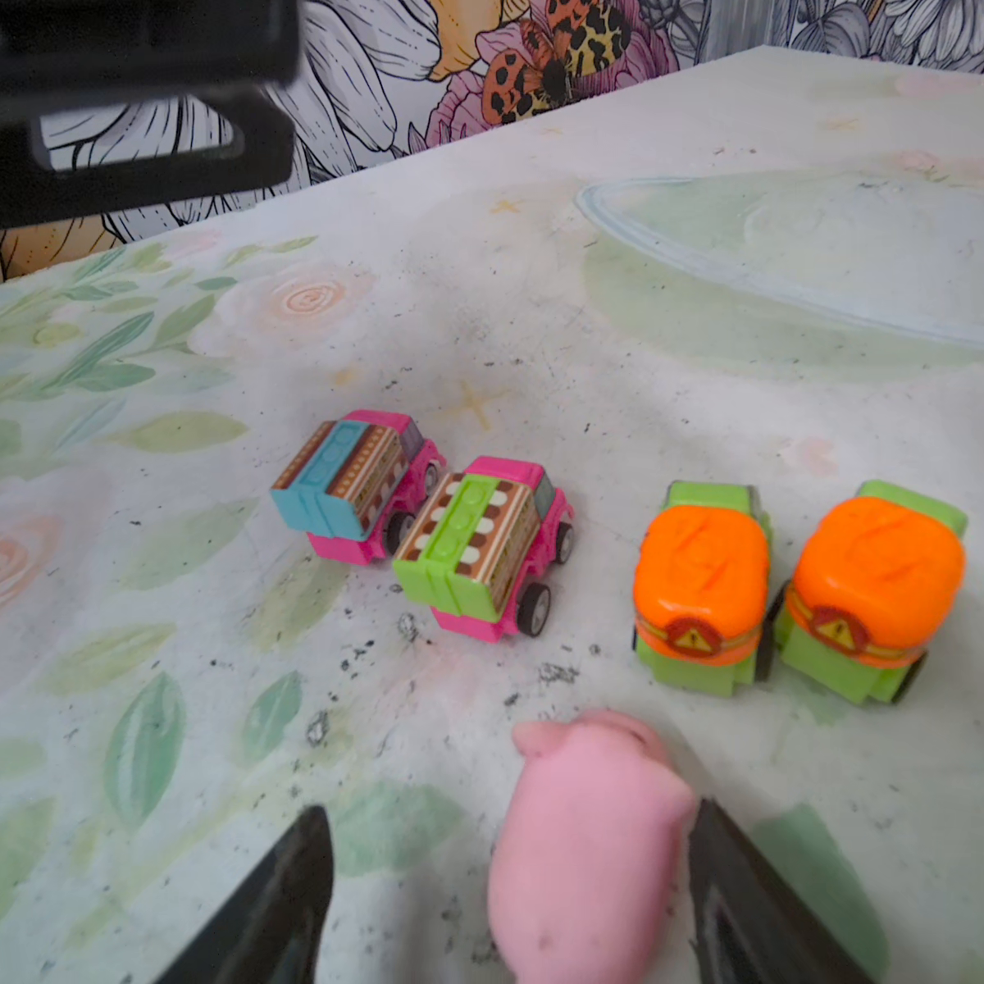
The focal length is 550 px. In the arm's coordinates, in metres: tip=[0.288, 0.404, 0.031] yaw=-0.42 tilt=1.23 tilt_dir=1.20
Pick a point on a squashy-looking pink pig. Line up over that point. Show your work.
Squashy-looking pink pig: pixel (603, 804)
Going straight down, the gripper lands at: (505, 839)
Offset right in the picture ≈ 0.018 m
Offset up in the picture ≈ 0.004 m
Picture right, in the arm's axes = (cos(yaw), sin(yaw)) = (cos(-0.42), sin(-0.42)) = (0.913, -0.408)
Picture up, in the arm's axes = (-sin(yaw), cos(yaw)) = (0.408, 0.913)
Move = offset right * picture right + offset up * picture up = 0.018 * (0.913, -0.408) + 0.004 * (0.408, 0.913) = (0.018, -0.004) m
New position = tip + move = (0.288, 0.404) + (0.018, -0.004) = (0.306, 0.400) m
Length of the move = sqrt(0.018^2 + (-0.004)^2) = 0.018 m
Lined up before the move (within 0.02 m)? 0.018 < 0.02, so yes
